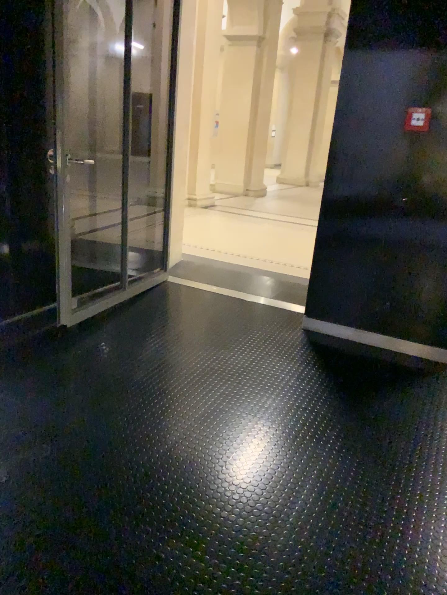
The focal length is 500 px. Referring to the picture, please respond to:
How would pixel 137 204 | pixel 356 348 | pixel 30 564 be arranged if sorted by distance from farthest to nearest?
pixel 137 204
pixel 356 348
pixel 30 564

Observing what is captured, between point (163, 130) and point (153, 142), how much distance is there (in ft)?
0.49

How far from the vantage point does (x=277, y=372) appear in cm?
298

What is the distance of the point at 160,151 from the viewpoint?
3.97m

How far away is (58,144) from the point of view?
2.87m

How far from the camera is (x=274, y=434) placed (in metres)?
2.40

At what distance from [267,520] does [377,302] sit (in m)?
1.85

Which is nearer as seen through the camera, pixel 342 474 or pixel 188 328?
pixel 342 474

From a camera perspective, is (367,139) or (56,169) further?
(367,139)

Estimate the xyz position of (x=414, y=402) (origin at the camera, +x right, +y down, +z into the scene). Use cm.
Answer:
(105, 61, 272)

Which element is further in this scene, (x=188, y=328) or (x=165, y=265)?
(x=165, y=265)

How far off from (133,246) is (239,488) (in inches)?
86.0

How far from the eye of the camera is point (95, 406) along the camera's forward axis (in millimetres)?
2521

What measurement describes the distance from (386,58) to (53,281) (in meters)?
2.44

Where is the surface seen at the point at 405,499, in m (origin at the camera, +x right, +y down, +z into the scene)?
(0.75, 0.86, 2.04)

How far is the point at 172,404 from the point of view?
2.59 m

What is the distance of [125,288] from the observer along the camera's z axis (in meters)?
3.76

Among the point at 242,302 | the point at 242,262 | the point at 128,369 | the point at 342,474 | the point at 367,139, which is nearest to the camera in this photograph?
the point at 342,474

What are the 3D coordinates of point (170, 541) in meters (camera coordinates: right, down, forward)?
(-0.19, 0.90, 1.77)

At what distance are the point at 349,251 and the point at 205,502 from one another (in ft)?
6.48

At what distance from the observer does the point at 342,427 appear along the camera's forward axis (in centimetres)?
248

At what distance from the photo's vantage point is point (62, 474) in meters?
2.06

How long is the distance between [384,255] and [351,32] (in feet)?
4.52
